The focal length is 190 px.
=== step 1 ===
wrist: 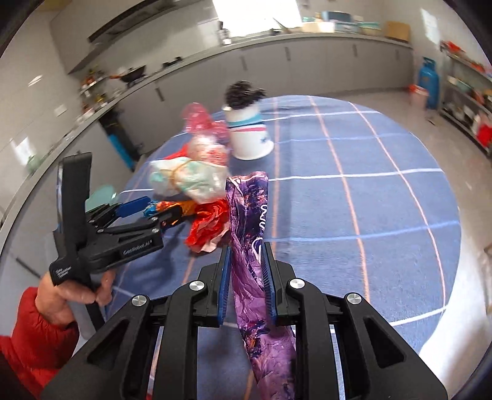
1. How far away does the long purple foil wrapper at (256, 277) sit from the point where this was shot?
0.107 meters.
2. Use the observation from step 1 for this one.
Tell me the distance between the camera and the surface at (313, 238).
0.183 meters.
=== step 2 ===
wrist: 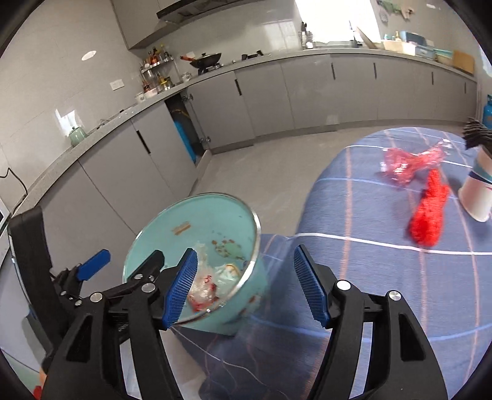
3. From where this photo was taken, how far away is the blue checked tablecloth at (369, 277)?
0.128 meters.
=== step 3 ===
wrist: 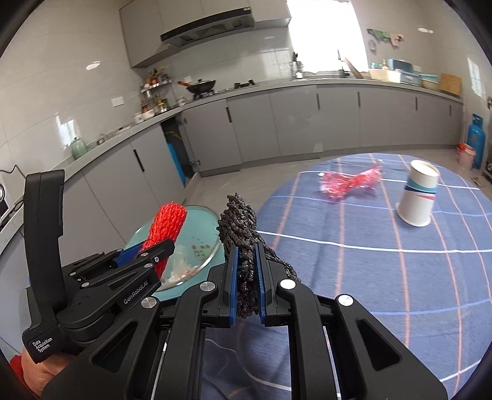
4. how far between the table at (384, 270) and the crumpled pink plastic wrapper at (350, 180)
0.164 meters.
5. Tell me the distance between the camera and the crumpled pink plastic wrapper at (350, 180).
0.286 meters.
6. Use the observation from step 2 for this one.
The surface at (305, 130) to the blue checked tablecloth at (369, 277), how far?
1.698 meters.
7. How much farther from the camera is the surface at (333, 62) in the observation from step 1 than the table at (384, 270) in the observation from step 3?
1.238 meters.
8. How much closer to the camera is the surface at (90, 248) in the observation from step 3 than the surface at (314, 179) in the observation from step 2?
0.590 meters.
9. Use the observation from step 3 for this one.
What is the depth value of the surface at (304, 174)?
0.380 meters.
